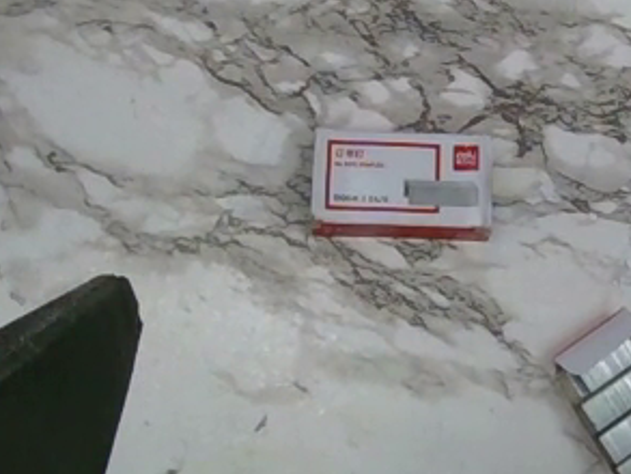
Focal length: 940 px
What's the range from the camera to the red-and-white box? I need it in inches. Tell me briefly.
Close to 13.8 in.
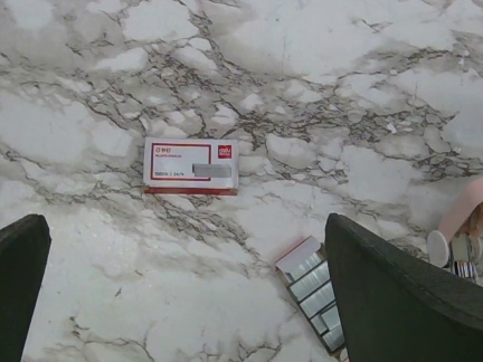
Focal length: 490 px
What's the range from the camera to the small red-and-white cardboard box? I need it in inches. Tell me briefly.
Close to 13.6 in.
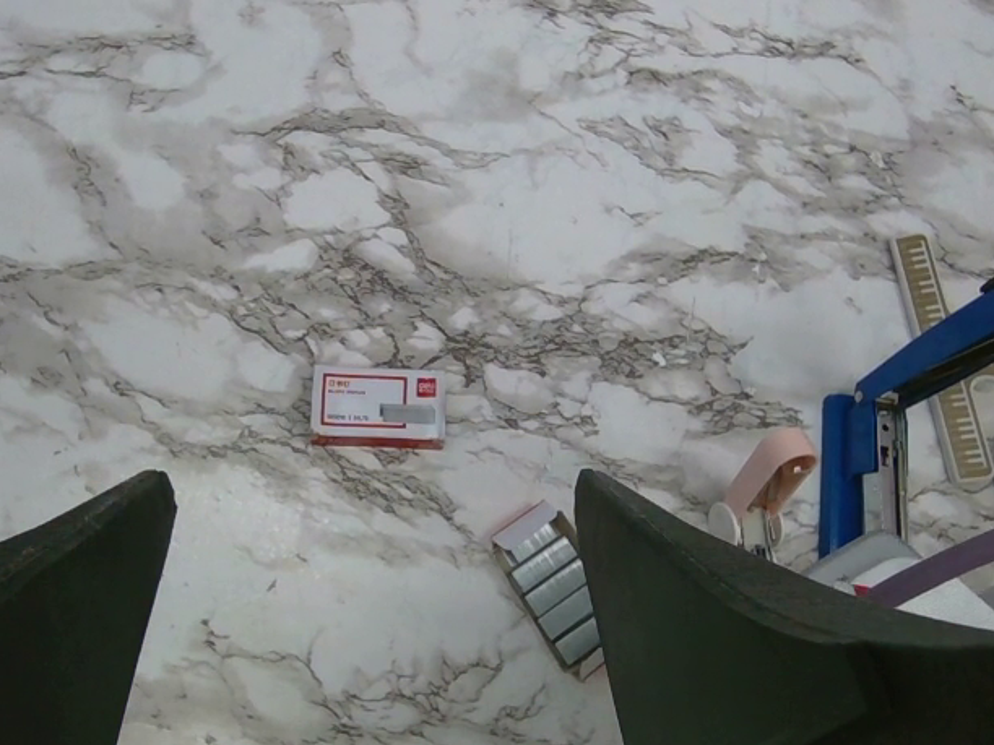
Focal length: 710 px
What's the range from the camera to the red-and-white box? I need it in inches. Tell me briefly.
Close to 14.0 in.
